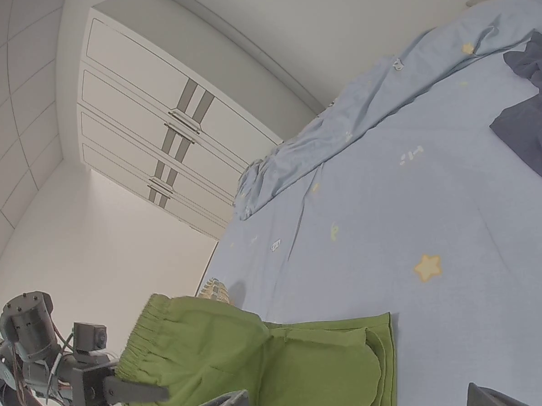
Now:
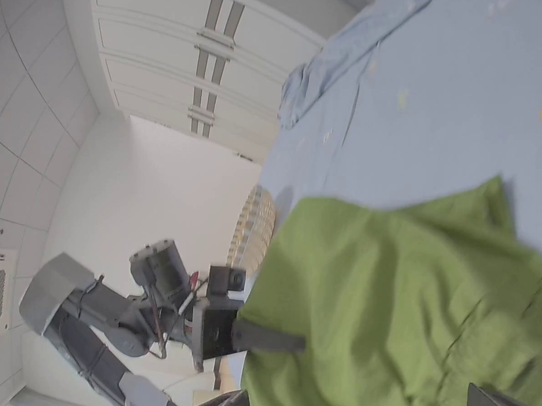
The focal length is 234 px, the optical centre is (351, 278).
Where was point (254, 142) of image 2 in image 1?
[208, 219]
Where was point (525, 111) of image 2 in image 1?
[406, 264]
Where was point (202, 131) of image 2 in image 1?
[159, 201]
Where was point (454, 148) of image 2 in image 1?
[362, 286]
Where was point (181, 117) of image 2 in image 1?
[141, 185]
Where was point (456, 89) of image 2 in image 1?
[368, 235]
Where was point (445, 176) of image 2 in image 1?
[356, 306]
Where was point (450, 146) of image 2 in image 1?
[360, 284]
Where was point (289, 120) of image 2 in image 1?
[244, 213]
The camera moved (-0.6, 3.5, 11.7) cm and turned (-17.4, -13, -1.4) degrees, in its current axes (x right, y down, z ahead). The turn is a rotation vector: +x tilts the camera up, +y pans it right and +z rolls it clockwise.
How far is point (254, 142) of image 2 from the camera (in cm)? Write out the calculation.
Same point in image 1: (208, 219)
Lens distortion: too large to triangulate
Estimated depth ≈ 187.2 cm
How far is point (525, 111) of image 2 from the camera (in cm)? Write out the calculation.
Same point in image 1: (406, 264)
Lens distortion: too large to triangulate
Estimated depth ≈ 13.6 cm
